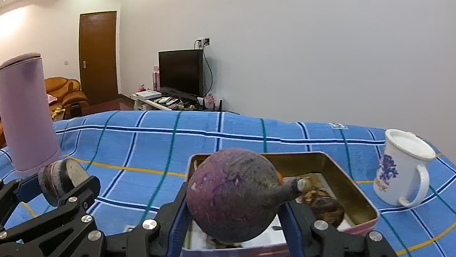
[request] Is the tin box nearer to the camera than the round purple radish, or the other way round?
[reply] The round purple radish
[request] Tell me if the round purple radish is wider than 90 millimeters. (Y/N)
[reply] N
